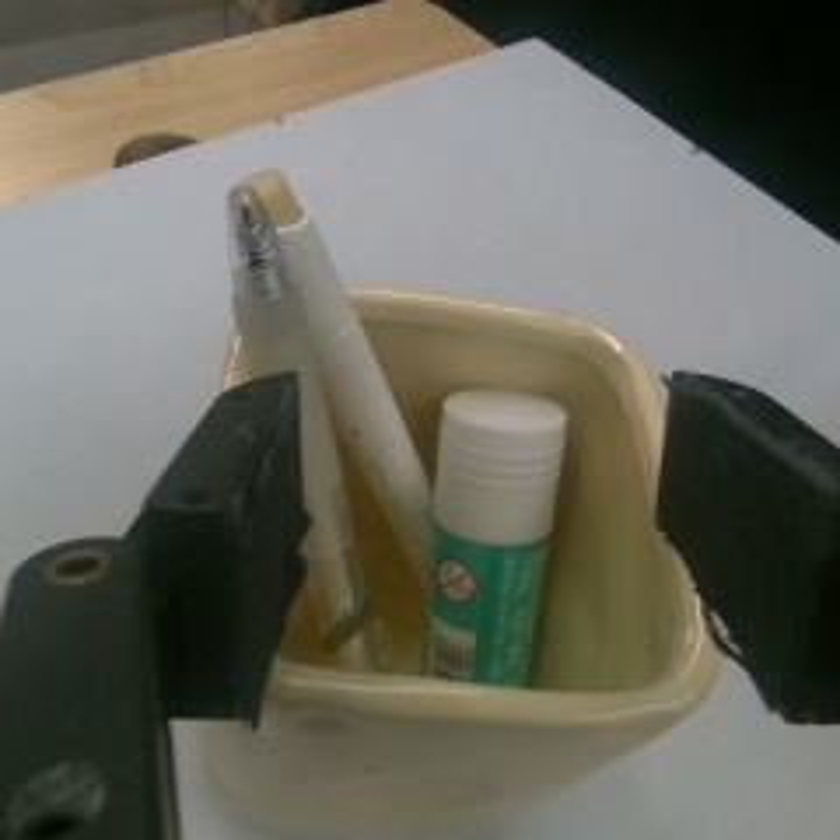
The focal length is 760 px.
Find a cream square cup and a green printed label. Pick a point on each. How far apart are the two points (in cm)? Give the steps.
Cream square cup: pixel (404, 754), depth ~ 11.6 cm
Green printed label: pixel (484, 575), depth ~ 15.5 cm
Gap across the image ~ 2.6 cm
Depth gap = 15.5 - 11.6 = 3.9 cm
Total distance = sqrt(gap across the image**2 + depth gap**2) = sqrt(2.6**2 + 3.9**2) = 4.7 cm
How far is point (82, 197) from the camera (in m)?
0.307
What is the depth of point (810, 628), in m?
0.071
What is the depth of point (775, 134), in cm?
47.6
